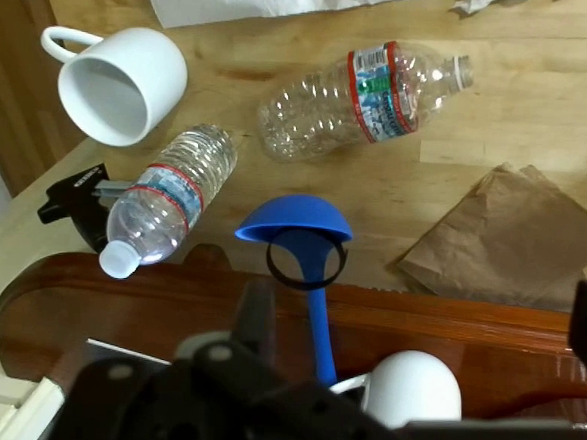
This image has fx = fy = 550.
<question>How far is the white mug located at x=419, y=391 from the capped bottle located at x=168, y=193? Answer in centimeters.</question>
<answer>Approx. 26.0 centimeters.</answer>
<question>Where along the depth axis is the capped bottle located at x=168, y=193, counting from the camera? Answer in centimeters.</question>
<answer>Approx. 47.4 centimeters.</answer>
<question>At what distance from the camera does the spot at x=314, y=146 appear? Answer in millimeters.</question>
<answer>Approx. 519 millimeters.</answer>
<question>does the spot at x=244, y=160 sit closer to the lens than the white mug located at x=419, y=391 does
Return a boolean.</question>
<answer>False</answer>
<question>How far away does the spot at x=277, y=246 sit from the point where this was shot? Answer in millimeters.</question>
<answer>Approx. 444 millimeters.</answer>
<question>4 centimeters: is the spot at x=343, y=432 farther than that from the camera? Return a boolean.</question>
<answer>True</answer>
